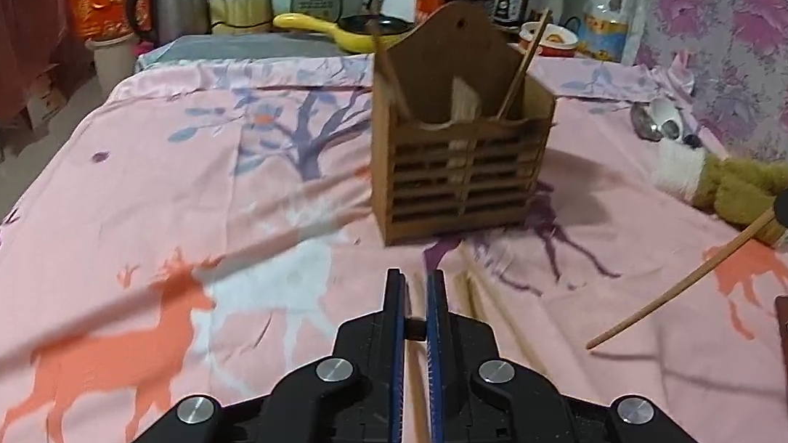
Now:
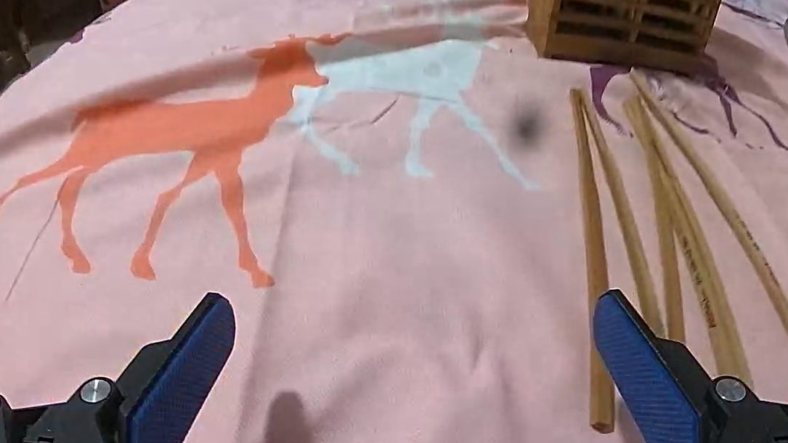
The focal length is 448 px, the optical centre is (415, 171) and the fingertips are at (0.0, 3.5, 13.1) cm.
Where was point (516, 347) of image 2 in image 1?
out of view
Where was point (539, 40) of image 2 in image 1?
[381, 221]
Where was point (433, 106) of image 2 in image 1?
[298, 320]
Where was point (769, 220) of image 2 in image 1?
[575, 366]
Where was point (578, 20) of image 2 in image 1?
[410, 210]
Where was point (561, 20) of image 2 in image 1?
[395, 214]
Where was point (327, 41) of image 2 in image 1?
[208, 265]
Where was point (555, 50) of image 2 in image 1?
[394, 235]
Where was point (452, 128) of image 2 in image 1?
[314, 341]
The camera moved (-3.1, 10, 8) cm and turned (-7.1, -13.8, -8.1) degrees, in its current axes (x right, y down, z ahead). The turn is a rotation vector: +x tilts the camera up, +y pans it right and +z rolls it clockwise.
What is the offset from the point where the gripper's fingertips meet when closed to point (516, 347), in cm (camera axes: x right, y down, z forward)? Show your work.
Match in image 1: out of view, so can't triangulate
Depth by eye ≈ 14.5 cm
Right of the camera ≈ 3.5 cm
Down from the camera ≈ 6.1 cm
From the fingertips = (right, down, depth) - fingertips = (3.5, 6.1, 14.5) - (0.0, 3.5, 13.1) = (3.5, 2.6, 1.4) cm
Is that point where the fingertips would close? no
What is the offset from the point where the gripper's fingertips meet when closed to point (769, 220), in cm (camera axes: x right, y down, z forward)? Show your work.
Match in image 1: (575, 366)
Lens distortion: too large to triangulate
Depth by eye ≈ 19.5 cm
Right of the camera ≈ 20.2 cm
Down from the camera ≈ 2.8 cm
From the fingertips = (right, down, depth) - fingertips = (20.2, 2.8, 19.5) - (0.0, 3.5, 13.1) = (20.2, -0.7, 6.4) cm
Is that point where the fingertips would close? no
